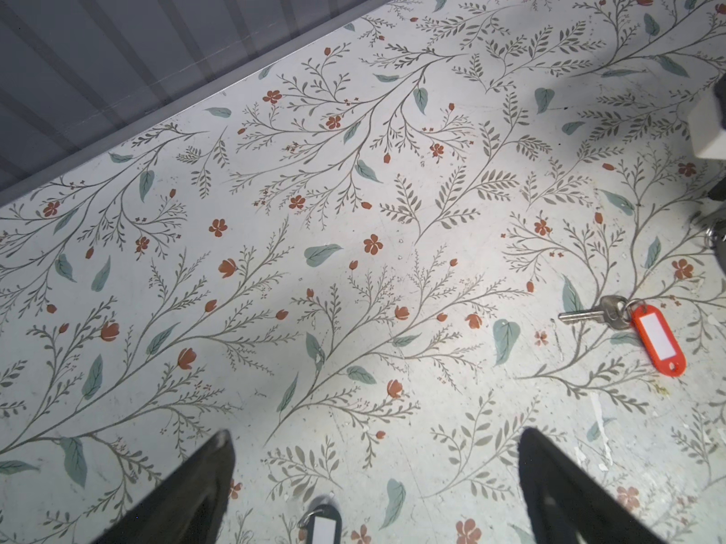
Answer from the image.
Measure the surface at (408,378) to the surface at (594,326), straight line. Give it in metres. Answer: 0.144 m.
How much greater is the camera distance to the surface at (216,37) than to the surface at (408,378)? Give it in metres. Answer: 0.118 m.
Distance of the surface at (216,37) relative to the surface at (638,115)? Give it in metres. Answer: 0.435 m.
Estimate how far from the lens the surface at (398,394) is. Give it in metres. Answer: 0.222 m.
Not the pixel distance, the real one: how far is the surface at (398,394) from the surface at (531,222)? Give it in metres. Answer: 0.172 m.
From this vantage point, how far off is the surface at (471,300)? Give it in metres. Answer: 0.238 m.
